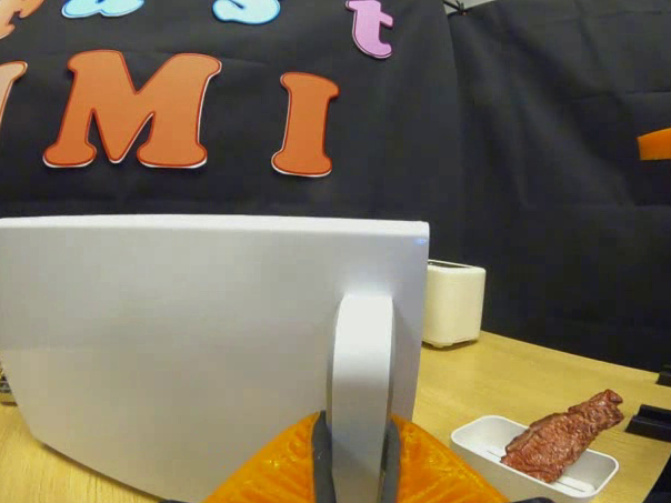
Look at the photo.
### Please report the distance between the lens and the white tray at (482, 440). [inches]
Estimated at 11.2 in.

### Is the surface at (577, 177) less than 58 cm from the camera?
No

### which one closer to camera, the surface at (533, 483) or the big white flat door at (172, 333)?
Closer: the big white flat door at (172, 333)

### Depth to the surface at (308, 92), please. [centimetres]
Depth: 82.2 cm.

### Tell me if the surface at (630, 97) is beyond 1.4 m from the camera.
No

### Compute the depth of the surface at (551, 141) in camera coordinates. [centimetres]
It's about 88.0 cm away.

